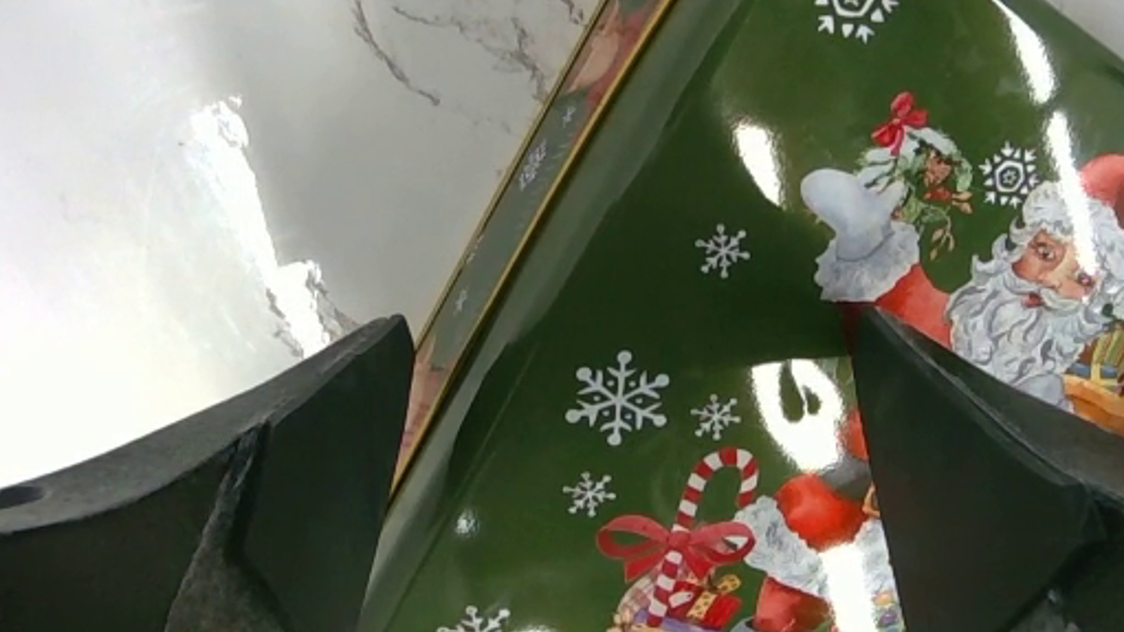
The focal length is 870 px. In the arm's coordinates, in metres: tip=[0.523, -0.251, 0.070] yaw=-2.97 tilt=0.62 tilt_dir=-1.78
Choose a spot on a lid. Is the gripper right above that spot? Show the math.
Lid: at (737, 197)
Spot straight below the gripper: (628, 329)
Gap right in the picture ~ 0.016 m
Gap up in the picture ~ 0.025 m
Picture right, in the arm's axes = (cos(yaw), sin(yaw)) = (cos(-2.97), sin(-2.97)) = (-0.985, -0.171)
Picture up, in the arm's axes = (-sin(yaw), cos(yaw)) = (0.171, -0.985)
Move = gap right * picture right + gap up * picture up = 0.016 * (-0.985, -0.171) + 0.025 * (0.171, -0.985) = (-0.011, -0.027) m
Target = tip + move = (0.523, -0.251) + (-0.011, -0.027) = (0.512, -0.278) m
Distance to move = sqrt((-0.011)**2 + (-0.027)**2) = 0.029 m
Lined up (within 0.02 m)? 0.029 >= 0.02, so no
